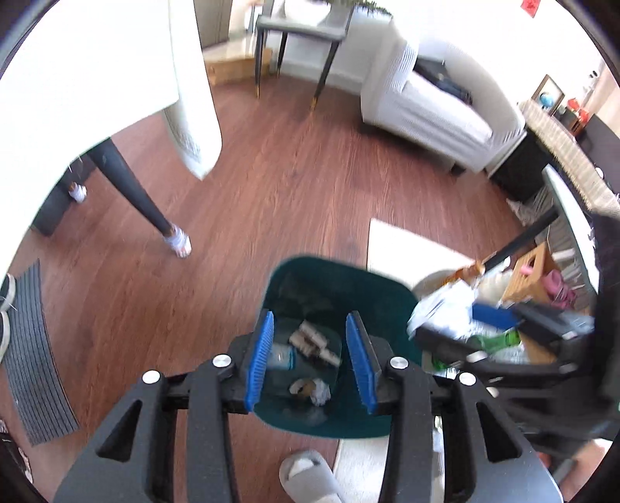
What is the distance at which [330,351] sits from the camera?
524 mm

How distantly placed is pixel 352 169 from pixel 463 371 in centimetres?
85.4

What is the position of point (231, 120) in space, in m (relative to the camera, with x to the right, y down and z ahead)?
(-0.328, -0.583, 0.862)

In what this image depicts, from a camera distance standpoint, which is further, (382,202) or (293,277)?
(382,202)

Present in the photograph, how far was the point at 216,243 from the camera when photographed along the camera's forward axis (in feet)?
1.954

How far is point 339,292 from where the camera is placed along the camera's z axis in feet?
1.272

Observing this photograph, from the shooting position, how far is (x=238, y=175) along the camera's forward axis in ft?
2.365

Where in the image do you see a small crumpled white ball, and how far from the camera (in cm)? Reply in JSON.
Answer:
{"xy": [320, 391], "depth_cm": 44.7}

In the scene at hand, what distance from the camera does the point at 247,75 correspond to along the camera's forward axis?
1.080 meters

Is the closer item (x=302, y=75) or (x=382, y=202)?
(x=382, y=202)

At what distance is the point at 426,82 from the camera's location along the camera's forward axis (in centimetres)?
75.3

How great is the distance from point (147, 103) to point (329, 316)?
478 mm

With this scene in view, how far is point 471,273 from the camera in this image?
44.1 centimetres

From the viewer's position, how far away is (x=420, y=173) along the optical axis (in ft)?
3.175

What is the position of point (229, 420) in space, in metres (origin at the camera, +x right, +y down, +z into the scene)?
(-0.169, 0.356, 0.407)

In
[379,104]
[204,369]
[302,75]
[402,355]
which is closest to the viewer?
[204,369]

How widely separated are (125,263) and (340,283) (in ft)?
1.834

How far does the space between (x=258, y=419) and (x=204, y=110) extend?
22.59 inches
